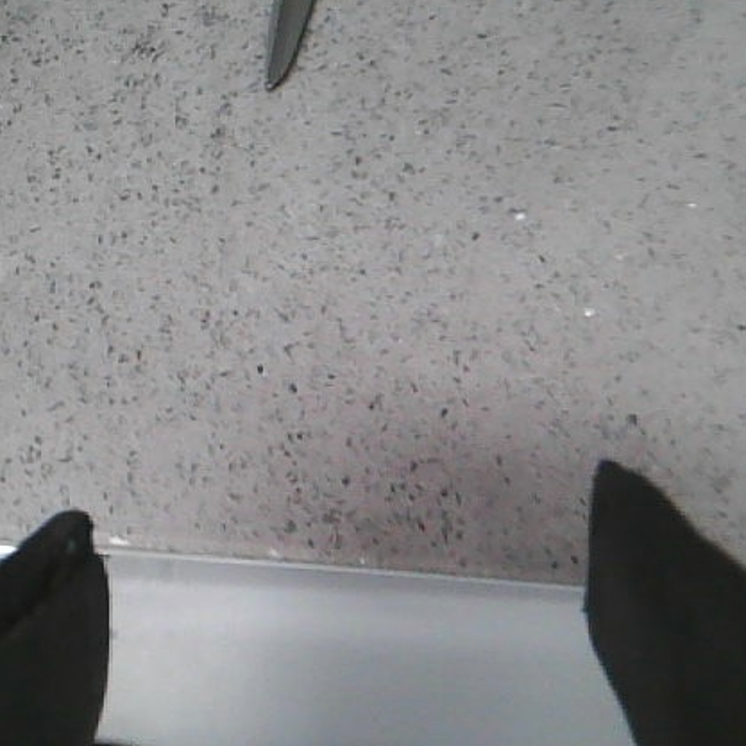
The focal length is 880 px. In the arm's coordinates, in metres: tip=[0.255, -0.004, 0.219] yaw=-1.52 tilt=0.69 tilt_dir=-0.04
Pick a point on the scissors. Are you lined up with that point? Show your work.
Scissors: at (288, 34)
Where the gripper would land if lowered straight down: (323, 599)
Error right in the image ≈ -0.009 m
Error up in the image ≈ 0.165 m
Image right, in the arm's axes = (cos(yaw), sin(yaw)) = (cos(-1.52), sin(-1.52)) = (0.051, -0.999)
Image up, in the arm's axes = (-sin(yaw), cos(yaw)) = (0.999, 0.051)
Move = error right × image right + error up × image up = -0.009 × (0.051, -0.999) + 0.165 × (0.999, 0.051) = (0.164, 0.017) m
New position = tip + move = (0.255, -0.004) + (0.164, 0.017) = (0.419, 0.013) m
Length of the move = √(0.164² + 0.017²) = 0.165 m
Lined up (within 0.02 m)? 0.165 ≥ 0.02, so no
